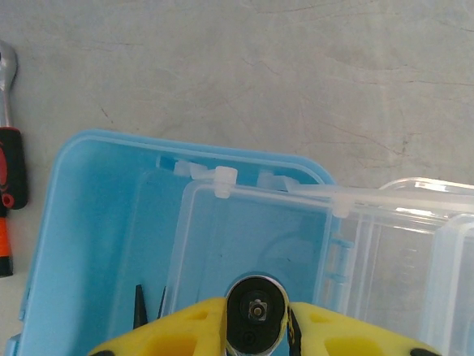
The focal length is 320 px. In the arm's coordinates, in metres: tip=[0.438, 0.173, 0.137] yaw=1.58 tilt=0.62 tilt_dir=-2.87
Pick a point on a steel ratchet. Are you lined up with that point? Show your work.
Steel ratchet: at (258, 305)
Going straight down, the gripper lands at: (264, 312)
Offset right in the picture ≈ -0.002 m
Offset up in the picture ≈ 0.002 m
Picture right, in the arm's axes = (cos(yaw), sin(yaw)) = (cos(1.58), sin(1.58)) = (-0.009, 1.000)
Picture up, in the arm's axes = (-sin(yaw), cos(yaw)) = (-1.000, -0.009)
Move = offset right × picture right + offset up × picture up = -0.002 × (-0.009, 1.000) + 0.002 × (-1.000, -0.009) = (-0.002, -0.002) m
New position = tip + move = (0.438, 0.173) + (-0.002, -0.002) = (0.436, 0.171) m
Length of the move = √((-0.002)² + (-0.002)²) = 0.003 m
Lined up (within 0.02 m)? 0.003 < 0.02, so yes
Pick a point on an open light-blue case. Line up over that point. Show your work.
Open light-blue case: at (97, 219)
Going straight down, the gripper lands at: (264, 312)
Offset right in the picture ≈ -0.124 m
Offset up in the picture ≈ 0.036 m
Picture right, in the arm's axes = (cos(yaw), sin(yaw)) = (cos(1.58), sin(1.58)) = (-0.009, 1.000)
Picture up, in the arm's axes = (-sin(yaw), cos(yaw)) = (-1.000, -0.009)
Move = offset right × picture right + offset up × picture up = -0.124 × (-0.009, 1.000) + 0.036 × (-1.000, -0.009) = (-0.035, -0.124) m
New position = tip + move = (0.438, 0.173) + (-0.035, -0.124) = (0.403, 0.049) m
Length of the move = √((-0.035)² + (-0.124)²) = 0.129 m
Lined up to begin with (within 0.02 m)? 0.129 ≥ 0.02, so no
